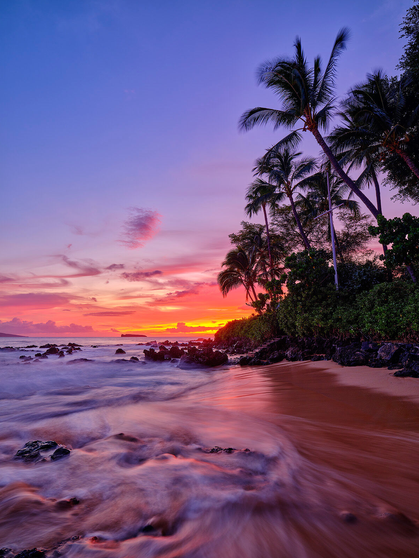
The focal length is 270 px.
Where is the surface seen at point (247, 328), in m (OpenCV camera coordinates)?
(3.26, 4.28, 23.34)

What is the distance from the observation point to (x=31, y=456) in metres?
3.56

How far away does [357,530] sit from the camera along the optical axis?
1847 millimetres

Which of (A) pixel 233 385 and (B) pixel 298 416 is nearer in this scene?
(B) pixel 298 416

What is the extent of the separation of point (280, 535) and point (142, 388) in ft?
28.5

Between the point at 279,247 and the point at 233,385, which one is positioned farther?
the point at 279,247

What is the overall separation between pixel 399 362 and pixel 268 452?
548 centimetres

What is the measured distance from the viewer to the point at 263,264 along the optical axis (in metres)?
28.8

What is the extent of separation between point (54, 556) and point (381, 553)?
6.76 feet

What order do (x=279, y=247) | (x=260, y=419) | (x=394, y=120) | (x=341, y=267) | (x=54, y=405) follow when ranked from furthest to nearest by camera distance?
(x=279, y=247), (x=341, y=267), (x=394, y=120), (x=54, y=405), (x=260, y=419)

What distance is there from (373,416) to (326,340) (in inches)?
263

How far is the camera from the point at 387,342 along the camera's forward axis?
322 inches

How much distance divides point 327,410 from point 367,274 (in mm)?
11946

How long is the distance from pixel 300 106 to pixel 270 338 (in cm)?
1363

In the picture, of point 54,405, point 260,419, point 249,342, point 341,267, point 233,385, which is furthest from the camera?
point 249,342

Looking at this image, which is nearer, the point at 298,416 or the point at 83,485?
the point at 83,485

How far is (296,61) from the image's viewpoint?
15.4 meters

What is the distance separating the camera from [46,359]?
20066mm

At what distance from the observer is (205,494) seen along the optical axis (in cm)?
244

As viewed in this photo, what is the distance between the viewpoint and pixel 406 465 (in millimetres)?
2776

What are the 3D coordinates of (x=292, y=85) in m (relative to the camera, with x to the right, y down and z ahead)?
(4.60, -10.70, 14.91)

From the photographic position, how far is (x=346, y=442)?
3435 mm

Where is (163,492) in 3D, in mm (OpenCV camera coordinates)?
(-435, 2030, 2548)
